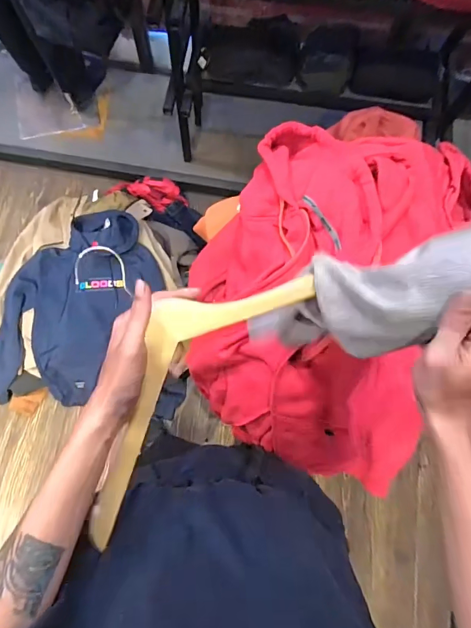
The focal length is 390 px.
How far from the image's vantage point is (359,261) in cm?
66.5

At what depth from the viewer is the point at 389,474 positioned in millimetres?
850

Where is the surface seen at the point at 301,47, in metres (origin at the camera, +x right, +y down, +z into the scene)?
(0.200, -0.818, 1.164)

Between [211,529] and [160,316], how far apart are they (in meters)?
0.225

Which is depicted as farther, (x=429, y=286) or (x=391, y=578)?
(x=391, y=578)

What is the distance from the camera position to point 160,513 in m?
0.436

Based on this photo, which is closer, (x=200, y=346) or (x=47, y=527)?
(x=47, y=527)

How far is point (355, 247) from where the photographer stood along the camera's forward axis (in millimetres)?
668

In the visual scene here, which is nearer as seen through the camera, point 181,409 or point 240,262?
point 240,262

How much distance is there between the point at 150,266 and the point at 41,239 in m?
0.461

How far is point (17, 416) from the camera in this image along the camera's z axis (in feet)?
4.598

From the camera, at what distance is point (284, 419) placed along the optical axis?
78.1 centimetres

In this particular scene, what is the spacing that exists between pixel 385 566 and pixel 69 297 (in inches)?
54.08

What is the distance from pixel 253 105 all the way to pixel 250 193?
1105 millimetres

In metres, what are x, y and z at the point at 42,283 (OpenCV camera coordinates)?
(-0.663, -0.107, 1.291)

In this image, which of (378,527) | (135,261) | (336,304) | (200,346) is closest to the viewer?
(336,304)

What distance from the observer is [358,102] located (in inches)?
48.67

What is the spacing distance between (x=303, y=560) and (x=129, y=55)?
2018 mm

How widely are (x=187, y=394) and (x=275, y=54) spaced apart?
116.6cm

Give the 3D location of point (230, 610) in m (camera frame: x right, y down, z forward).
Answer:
(-0.005, 0.234, 0.320)

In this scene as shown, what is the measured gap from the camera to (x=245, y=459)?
597 millimetres

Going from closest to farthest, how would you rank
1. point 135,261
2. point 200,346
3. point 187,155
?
point 200,346, point 135,261, point 187,155

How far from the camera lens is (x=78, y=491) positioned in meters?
0.351
